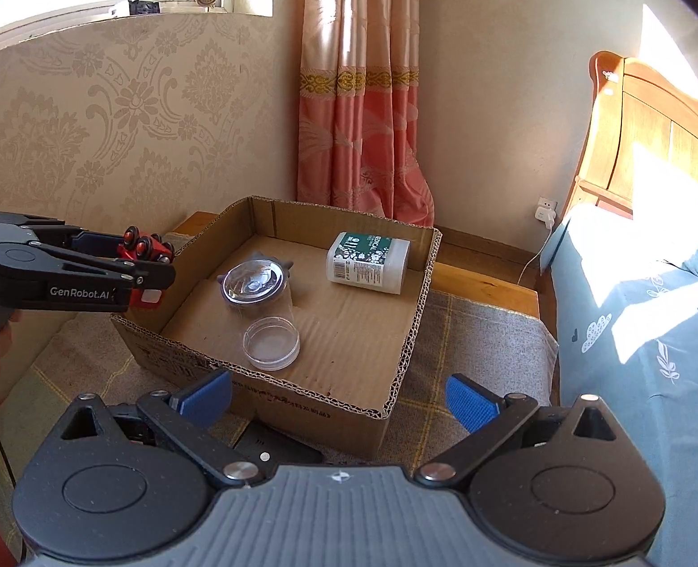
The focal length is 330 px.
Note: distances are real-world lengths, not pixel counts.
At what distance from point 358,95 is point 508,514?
0.862 metres

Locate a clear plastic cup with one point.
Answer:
(262, 304)

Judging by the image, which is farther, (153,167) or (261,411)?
(153,167)

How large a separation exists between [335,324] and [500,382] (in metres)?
0.178

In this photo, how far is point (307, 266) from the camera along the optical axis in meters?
0.404

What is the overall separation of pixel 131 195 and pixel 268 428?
1.265 feet

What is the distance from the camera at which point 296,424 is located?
0.228m

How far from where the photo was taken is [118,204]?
1.251 ft

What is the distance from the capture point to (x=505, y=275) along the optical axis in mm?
1315

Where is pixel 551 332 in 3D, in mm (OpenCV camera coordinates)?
(682, 156, 963)

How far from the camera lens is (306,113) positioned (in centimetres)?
76.7

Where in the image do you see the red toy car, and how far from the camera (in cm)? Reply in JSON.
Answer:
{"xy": [143, 250], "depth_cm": 20.0}

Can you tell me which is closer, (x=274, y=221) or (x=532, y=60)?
(x=274, y=221)

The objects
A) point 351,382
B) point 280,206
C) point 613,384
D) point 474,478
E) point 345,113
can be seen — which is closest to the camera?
point 474,478

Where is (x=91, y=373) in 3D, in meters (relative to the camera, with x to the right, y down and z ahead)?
(-0.278, 0.094, 0.271)

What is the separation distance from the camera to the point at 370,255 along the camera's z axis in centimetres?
34.8

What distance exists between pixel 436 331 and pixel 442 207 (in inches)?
45.36

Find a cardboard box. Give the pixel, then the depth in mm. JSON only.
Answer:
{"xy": [414, 330], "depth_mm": 245}

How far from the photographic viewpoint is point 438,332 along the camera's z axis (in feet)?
1.138

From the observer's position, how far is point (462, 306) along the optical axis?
0.379 metres

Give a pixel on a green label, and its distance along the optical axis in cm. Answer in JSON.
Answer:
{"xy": [369, 263], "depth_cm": 34.3}
